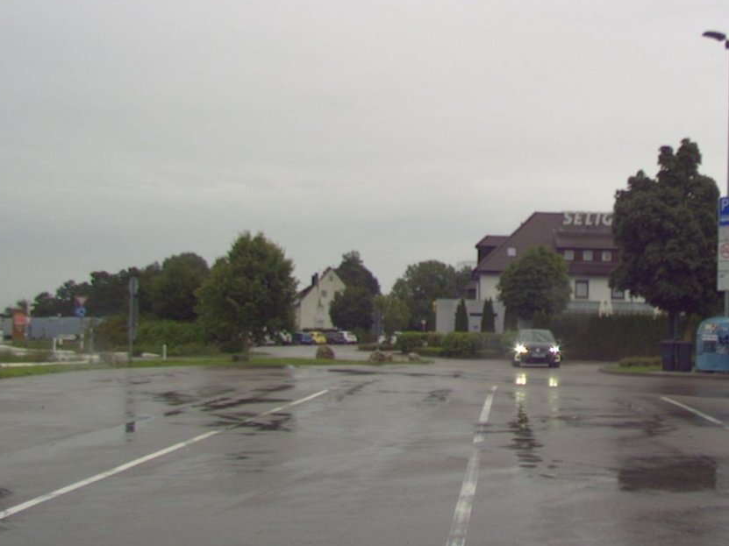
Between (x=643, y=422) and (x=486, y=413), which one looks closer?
(x=643, y=422)

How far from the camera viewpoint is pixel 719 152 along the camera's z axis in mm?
25550

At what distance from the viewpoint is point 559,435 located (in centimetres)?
1127

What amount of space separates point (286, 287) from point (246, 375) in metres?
12.2

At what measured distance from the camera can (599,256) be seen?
74.3m

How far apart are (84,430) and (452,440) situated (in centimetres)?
511

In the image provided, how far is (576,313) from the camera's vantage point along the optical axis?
64751mm

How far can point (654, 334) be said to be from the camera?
50653mm

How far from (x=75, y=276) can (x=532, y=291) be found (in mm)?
31620

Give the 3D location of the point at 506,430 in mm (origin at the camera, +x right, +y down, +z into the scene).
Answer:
(1996, 2148, 12037)

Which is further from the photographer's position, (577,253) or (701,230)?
(577,253)

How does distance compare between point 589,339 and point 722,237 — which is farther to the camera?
point 589,339

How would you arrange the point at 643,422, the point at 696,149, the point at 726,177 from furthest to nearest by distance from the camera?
1. the point at 696,149
2. the point at 726,177
3. the point at 643,422

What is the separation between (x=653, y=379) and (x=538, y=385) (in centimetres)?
754

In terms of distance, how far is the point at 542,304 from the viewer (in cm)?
5723

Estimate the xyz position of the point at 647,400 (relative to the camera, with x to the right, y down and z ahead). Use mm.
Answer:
(5474, 2394, 16284)

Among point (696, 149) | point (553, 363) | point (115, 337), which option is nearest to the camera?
point (696, 149)

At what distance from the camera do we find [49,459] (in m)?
9.63

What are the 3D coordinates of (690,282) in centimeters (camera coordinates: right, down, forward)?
(1077, 31, 2777)

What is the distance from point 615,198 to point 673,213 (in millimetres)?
2641

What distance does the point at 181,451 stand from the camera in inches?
410

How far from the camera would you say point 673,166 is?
1155 inches

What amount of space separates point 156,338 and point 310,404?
51.3 metres
